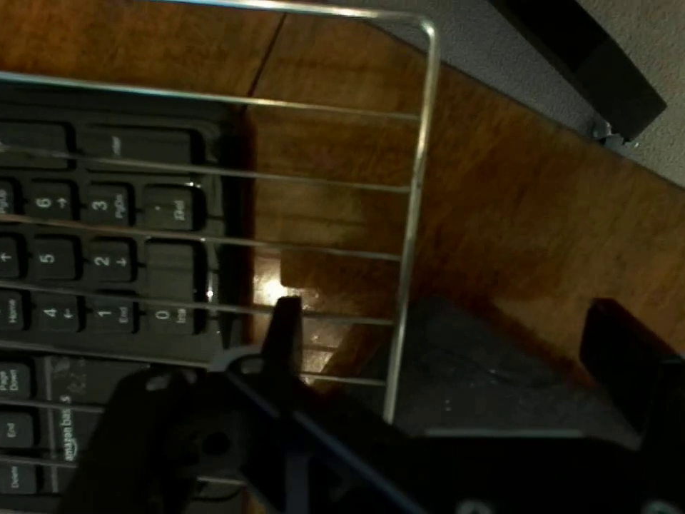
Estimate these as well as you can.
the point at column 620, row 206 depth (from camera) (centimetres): 18.8
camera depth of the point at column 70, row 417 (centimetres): 19.3
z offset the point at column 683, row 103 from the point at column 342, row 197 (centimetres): 66.4
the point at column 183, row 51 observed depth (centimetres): 18.6
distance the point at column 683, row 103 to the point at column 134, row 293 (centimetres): 95.9
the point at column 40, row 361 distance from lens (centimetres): 19.0
